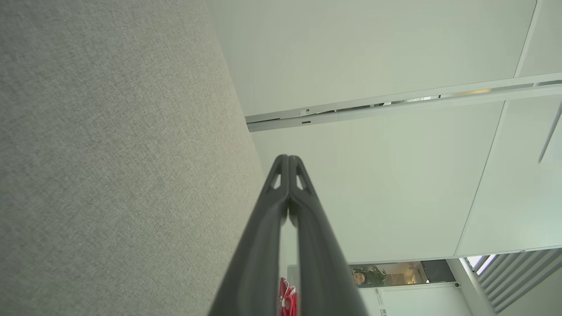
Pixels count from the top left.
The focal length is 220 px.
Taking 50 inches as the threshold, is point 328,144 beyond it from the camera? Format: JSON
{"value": false}

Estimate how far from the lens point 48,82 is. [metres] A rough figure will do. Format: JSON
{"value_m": 0.12}

